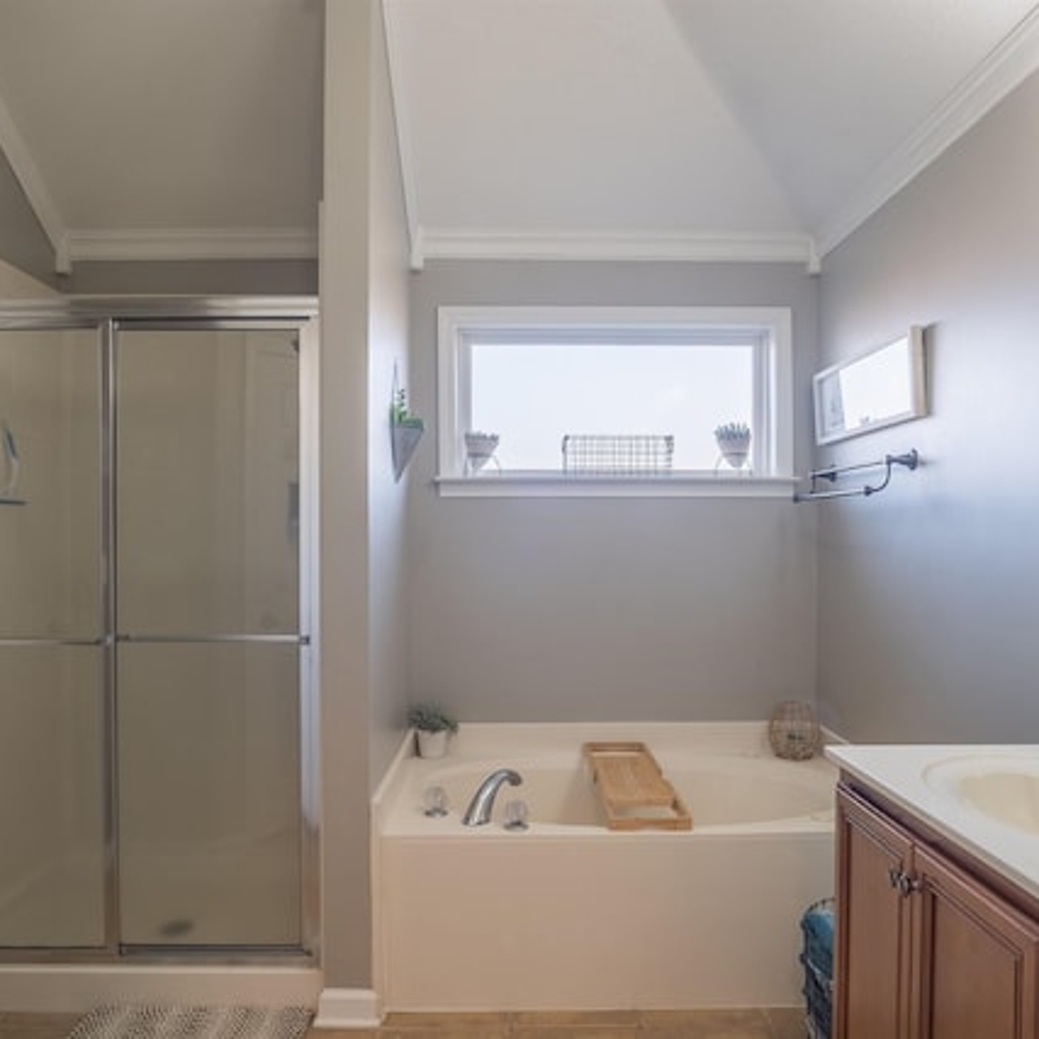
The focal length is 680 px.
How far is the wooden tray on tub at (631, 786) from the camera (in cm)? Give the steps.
Endpoints: (583, 745), (692, 826)
True size: about 42.7 cm
Size in the image = sqrt((692 - 583)^2 + (826 - 745)^2) = 136 px
Depth = focal length * true size / size in the image = 680 * 42.7 / 136 = 213.5 cm
